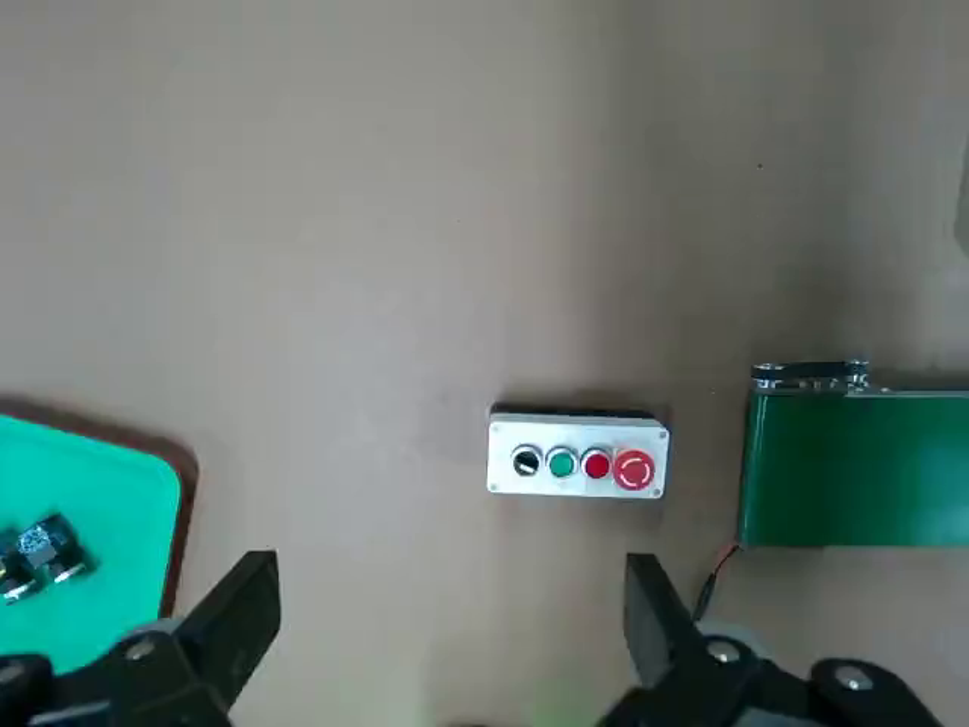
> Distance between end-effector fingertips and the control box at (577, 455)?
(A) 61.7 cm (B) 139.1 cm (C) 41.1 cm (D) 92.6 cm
C
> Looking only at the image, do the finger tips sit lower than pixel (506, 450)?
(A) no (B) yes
B
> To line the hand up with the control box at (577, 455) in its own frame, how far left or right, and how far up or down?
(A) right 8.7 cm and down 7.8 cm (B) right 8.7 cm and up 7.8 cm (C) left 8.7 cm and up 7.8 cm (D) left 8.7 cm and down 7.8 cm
A
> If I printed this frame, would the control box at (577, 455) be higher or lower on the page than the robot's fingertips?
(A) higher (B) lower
A
